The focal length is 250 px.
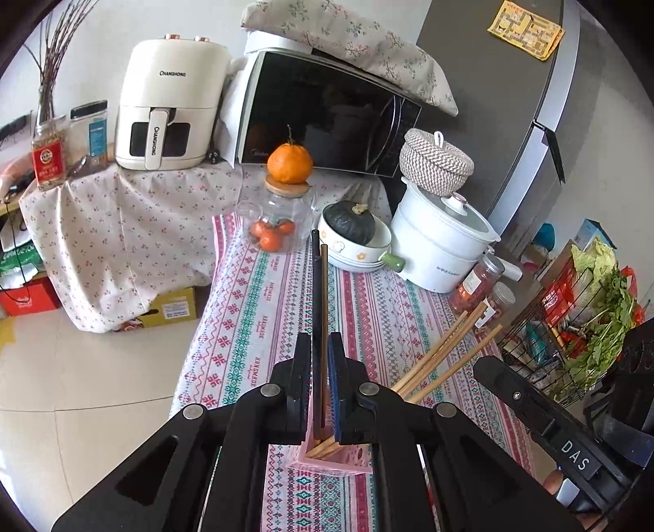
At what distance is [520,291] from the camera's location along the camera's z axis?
1.585 m

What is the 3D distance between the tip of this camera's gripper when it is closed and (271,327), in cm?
23.5

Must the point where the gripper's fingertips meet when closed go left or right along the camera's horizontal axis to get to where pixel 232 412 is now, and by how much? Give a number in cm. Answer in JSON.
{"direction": "left", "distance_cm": 2.6}

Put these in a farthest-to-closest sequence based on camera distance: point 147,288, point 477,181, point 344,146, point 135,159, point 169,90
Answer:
point 477,181, point 344,146, point 147,288, point 135,159, point 169,90

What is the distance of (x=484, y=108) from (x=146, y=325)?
117.9cm

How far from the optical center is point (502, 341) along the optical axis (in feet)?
1.882

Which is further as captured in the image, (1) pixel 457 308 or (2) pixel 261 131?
(1) pixel 457 308

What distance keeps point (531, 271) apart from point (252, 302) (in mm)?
2894

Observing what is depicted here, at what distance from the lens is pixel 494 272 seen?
41.7 cm

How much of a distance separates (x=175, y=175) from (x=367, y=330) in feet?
1.619

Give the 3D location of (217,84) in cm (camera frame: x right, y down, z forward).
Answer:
(-21.6, -40.3, 38.2)

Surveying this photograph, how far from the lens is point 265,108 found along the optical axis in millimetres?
394

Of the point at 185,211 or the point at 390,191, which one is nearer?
the point at 185,211

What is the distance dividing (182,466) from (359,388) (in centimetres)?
6.0

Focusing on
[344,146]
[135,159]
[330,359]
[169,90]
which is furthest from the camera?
[344,146]

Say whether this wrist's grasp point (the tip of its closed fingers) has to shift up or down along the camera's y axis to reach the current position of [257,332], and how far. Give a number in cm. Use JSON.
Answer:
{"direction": "down", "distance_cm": 4.4}

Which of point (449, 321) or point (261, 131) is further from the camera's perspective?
point (449, 321)

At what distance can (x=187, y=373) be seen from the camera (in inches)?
10.43

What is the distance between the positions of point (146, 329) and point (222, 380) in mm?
478

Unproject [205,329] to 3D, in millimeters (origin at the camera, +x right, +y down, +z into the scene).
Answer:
(-159, 74, 319)

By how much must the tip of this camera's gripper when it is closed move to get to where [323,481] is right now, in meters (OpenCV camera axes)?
(0.005, 0.197, 0.083)

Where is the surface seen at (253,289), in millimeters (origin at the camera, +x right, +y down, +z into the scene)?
(-106, 22, 394)

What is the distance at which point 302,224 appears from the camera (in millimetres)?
522

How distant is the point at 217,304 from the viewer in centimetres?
35.4

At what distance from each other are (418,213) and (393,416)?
17.97 inches

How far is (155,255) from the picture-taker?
0.526m

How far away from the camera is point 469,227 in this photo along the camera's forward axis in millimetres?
412
